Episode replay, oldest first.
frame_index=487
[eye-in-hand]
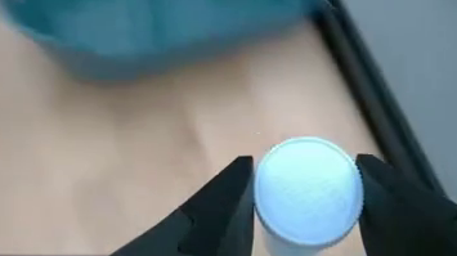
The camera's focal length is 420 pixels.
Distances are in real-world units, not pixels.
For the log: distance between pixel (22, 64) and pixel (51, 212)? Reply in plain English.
Looks like 0.100m.
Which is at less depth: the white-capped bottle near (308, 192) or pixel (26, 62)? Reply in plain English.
The white-capped bottle near (308, 192) sits closer.
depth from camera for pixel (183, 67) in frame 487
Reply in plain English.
Around 0.287m.
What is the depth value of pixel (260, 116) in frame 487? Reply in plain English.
It's 0.281m away.
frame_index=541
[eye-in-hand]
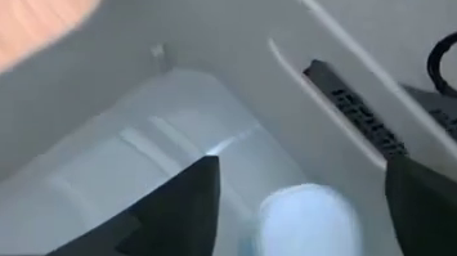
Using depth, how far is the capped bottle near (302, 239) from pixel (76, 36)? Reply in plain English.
Straight line: 0.091m.
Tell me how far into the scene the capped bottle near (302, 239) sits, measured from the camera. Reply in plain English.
Estimated at 0.105m.
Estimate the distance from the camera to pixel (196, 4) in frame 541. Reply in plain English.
About 0.132m from the camera.
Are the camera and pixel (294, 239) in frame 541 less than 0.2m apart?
yes
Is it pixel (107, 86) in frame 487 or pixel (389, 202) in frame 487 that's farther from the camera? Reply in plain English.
Pixel (107, 86) in frame 487 is more distant.
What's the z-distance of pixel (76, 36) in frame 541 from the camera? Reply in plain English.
Roughly 0.132m from the viewpoint.
